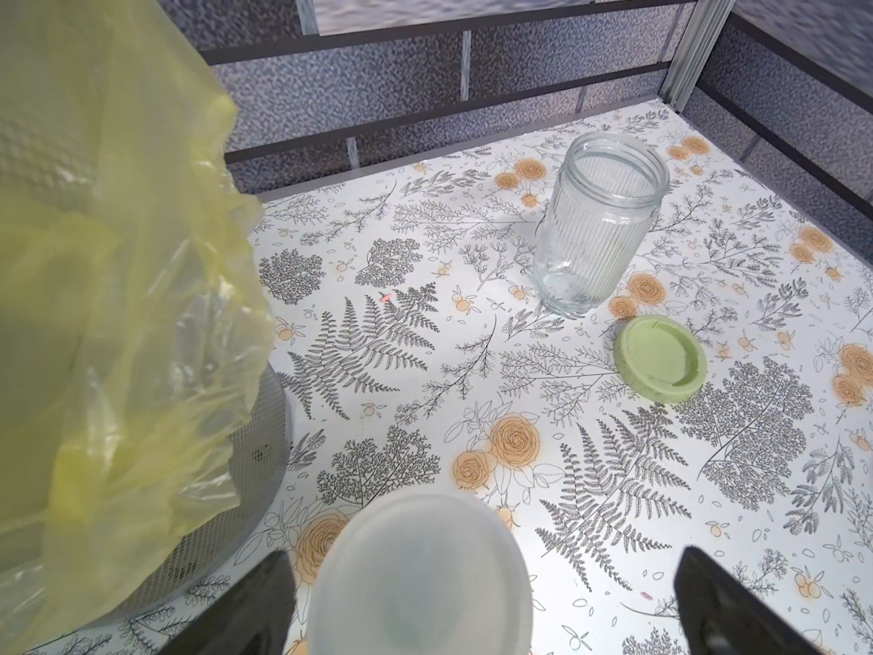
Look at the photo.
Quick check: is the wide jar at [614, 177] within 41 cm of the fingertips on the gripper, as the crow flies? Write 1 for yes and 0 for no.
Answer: 1
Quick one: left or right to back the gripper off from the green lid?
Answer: Left.
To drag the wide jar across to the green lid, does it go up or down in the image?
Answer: Down.
